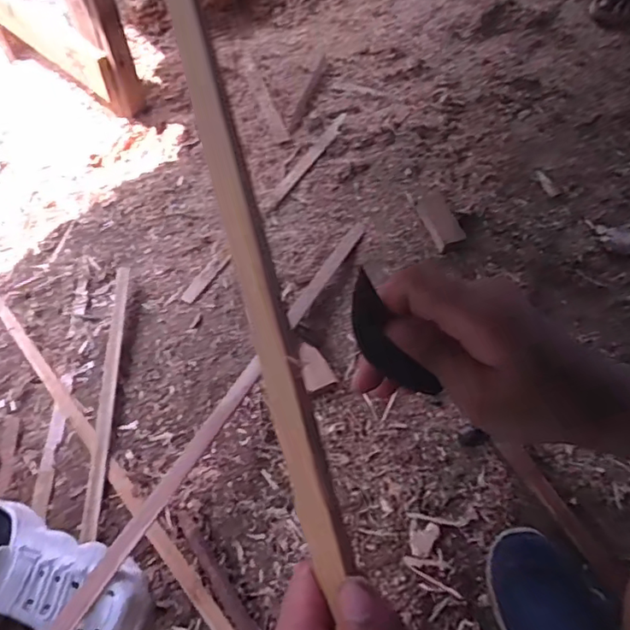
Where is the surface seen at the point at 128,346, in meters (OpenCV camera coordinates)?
(-0.290, 0.049, 0.847)

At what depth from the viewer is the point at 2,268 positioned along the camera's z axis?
944 mm

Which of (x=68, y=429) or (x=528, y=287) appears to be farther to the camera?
(x=528, y=287)

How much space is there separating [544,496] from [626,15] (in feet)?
3.594

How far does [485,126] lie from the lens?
1084mm

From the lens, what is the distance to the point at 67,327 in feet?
2.860

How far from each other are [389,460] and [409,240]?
15.27 inches

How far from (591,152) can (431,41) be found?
18.03 inches

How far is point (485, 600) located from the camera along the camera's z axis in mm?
667

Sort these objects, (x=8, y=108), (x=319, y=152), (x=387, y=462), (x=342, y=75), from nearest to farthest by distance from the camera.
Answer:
(x=387, y=462) → (x=319, y=152) → (x=342, y=75) → (x=8, y=108)

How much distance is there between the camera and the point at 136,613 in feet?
1.985

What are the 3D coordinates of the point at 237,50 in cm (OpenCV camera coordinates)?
(-17.0, -57.8, 118.3)

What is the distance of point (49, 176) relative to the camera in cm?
110.5

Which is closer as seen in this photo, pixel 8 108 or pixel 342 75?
pixel 342 75

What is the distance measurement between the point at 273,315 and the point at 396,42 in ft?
4.018

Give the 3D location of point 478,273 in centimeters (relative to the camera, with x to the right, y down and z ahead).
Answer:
(27.5, -7.1, 93.0)

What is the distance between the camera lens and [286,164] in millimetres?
1044

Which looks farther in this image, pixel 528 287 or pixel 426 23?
pixel 426 23

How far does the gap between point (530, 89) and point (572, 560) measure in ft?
3.060

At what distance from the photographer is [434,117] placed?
1.108 meters

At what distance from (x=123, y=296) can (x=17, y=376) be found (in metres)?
0.198

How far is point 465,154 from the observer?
1054 mm

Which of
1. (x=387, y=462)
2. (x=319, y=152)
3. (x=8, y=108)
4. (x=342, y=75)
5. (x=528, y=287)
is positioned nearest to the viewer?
(x=387, y=462)
